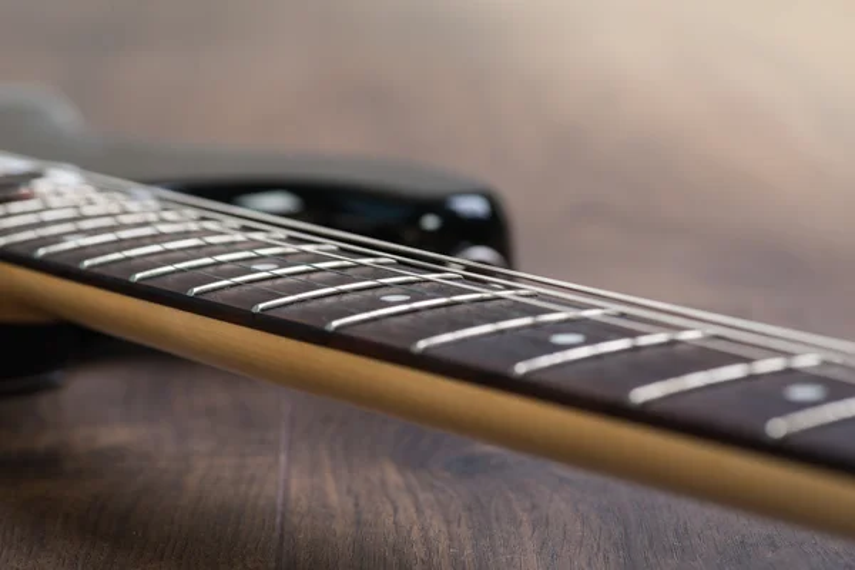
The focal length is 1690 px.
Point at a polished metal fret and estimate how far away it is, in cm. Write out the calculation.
Pixel: (351, 289)
Opposite edges: (252, 308), (459, 275)
Span in the image = sqrt((459 - 252)**2 + (308 - 275)**2) = 210 px
Real span ~ 4.3 cm
Distance from the camera = focal length * real span / span in the image = 1690 * 4.3 / 210 = 34.6 cm
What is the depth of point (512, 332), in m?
0.317
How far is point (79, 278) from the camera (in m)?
0.377
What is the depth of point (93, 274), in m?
0.373
